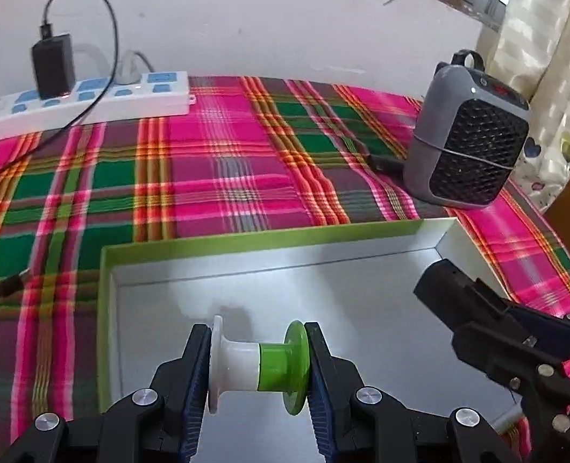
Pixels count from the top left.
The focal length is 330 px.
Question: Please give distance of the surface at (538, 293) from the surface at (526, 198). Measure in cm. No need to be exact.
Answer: 20 cm.

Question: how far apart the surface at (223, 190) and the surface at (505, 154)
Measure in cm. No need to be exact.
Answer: 25 cm.

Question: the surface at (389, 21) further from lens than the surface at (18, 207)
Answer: Yes.

